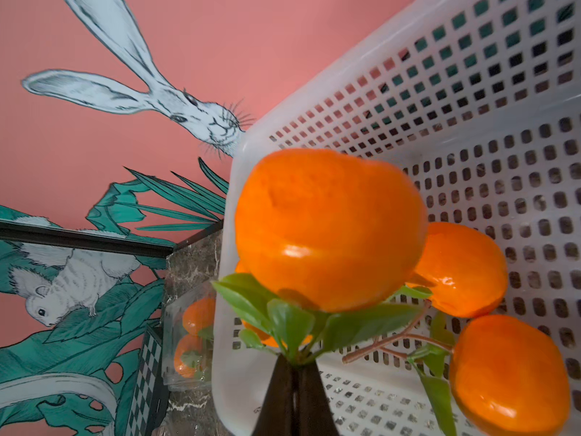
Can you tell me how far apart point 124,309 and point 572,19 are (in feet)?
2.749

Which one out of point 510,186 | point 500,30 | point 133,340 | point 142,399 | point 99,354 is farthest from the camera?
point 133,340

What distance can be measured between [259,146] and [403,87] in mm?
147

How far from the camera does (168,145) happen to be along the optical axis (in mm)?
323

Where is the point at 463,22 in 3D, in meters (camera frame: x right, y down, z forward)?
(0.102, -0.108, 0.146)

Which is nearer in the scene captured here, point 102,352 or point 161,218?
point 161,218

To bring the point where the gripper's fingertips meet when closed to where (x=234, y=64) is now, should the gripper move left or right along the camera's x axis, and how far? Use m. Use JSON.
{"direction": "left", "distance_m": 0.053}

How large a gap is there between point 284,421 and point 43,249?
2.473ft

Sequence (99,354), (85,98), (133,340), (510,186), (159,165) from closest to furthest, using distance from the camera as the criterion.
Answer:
(510,186), (85,98), (159,165), (99,354), (133,340)

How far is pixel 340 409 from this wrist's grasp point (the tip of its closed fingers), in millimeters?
129

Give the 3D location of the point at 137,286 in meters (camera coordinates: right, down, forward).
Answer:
(-0.421, 0.176, 0.668)

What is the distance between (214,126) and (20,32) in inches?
6.33

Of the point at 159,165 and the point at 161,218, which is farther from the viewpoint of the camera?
the point at 161,218

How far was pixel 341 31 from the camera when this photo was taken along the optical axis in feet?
0.665

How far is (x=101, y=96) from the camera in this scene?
254 millimetres

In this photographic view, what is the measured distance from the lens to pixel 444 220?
207 millimetres

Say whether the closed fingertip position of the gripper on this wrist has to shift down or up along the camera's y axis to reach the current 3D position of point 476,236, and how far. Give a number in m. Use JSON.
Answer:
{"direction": "up", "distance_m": 0.042}

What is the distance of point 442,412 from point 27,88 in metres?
0.425

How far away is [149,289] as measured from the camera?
0.688 meters

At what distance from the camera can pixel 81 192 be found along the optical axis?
424mm

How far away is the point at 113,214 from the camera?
0.507m

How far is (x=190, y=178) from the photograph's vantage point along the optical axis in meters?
0.394

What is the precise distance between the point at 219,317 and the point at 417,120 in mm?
249

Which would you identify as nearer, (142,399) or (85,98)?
(85,98)

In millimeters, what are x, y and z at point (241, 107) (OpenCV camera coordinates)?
(-54, -112, 270)

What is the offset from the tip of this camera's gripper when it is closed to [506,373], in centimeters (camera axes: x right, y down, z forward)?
(10.8, 2.0, 2.7)

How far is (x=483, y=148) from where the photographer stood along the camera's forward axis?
0.195 meters
